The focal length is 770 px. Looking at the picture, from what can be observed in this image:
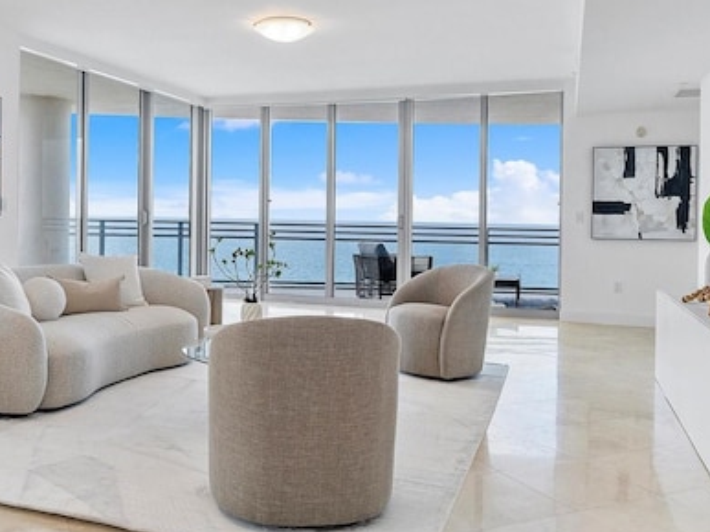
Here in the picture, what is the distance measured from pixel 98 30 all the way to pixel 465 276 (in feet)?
11.3

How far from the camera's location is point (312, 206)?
31.8 ft

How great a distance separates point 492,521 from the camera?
2.88 metres

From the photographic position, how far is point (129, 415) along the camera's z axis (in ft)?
13.1

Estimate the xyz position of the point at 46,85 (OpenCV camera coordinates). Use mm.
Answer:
(-2797, -1639, 6675)

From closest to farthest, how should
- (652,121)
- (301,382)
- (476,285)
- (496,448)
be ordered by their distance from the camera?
(301,382)
(496,448)
(476,285)
(652,121)

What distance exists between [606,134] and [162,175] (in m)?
4.93

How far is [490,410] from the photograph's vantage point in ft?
14.6

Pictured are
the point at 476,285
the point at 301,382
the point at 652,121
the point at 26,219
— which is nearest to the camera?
the point at 301,382

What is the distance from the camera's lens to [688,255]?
27.3 feet

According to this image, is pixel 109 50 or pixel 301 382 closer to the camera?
pixel 301 382

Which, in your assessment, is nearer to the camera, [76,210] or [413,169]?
[76,210]

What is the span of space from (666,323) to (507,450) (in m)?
1.70

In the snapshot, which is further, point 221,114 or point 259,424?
point 221,114

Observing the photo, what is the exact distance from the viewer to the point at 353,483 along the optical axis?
8.78 feet

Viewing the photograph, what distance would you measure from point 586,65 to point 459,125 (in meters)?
3.31

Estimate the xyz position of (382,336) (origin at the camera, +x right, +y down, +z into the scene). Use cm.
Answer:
(9, 24, 268)

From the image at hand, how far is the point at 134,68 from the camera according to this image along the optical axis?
7.52 m

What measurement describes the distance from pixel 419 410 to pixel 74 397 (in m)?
1.89

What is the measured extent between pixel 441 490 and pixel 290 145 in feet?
22.9

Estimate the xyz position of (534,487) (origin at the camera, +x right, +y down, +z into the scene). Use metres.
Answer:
(0.72, 0.89, 3.26)

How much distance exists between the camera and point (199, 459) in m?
3.35

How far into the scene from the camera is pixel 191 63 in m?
7.29
